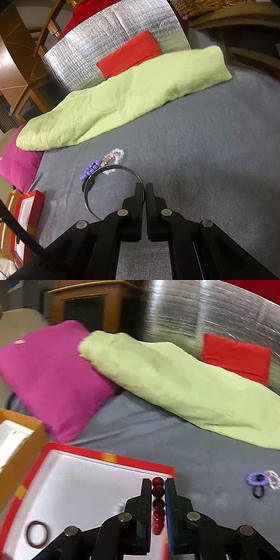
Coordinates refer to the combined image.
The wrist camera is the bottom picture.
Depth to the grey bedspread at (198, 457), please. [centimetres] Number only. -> 36.4
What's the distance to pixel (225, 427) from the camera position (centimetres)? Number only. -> 43.5
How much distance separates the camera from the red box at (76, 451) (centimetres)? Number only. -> 32.1
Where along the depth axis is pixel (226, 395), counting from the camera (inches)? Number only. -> 17.1
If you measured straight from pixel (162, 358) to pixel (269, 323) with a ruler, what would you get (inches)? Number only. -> 29.4
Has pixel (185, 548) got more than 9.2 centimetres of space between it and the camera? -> no
